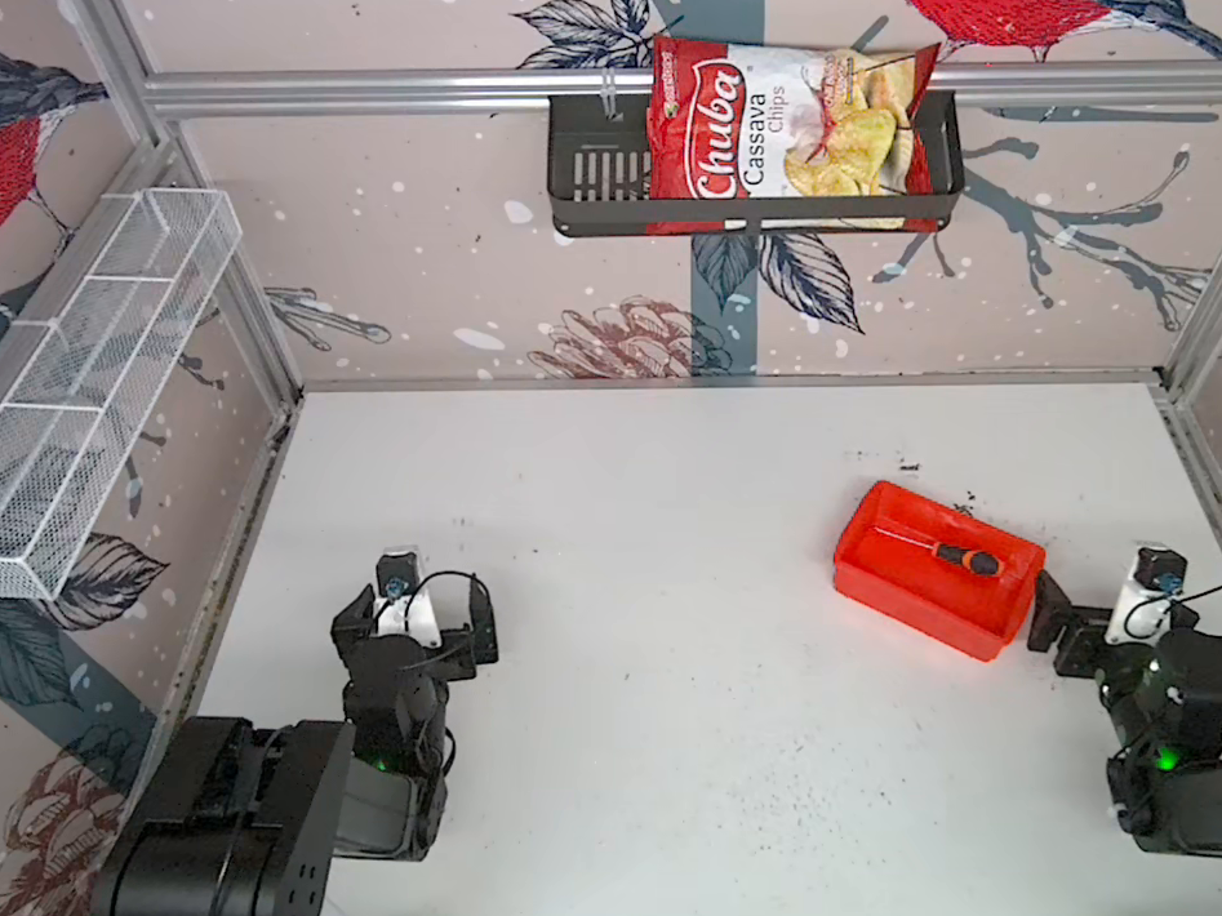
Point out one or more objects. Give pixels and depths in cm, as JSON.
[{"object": "orange black screwdriver", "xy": [982, 564], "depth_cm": 102.4}, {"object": "red cassava chips bag", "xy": [729, 119], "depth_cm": 89.2}, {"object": "white wire mesh shelf", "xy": [13, 517], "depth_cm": 70.9}, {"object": "red plastic bin", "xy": [941, 572], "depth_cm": 104.6}]
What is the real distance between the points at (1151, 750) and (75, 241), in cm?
102.2
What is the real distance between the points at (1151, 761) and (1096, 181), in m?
0.66
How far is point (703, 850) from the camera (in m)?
0.86
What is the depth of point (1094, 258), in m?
1.14
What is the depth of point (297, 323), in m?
1.21
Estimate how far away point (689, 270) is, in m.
1.16
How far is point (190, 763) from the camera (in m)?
0.51
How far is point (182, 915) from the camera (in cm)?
44.8
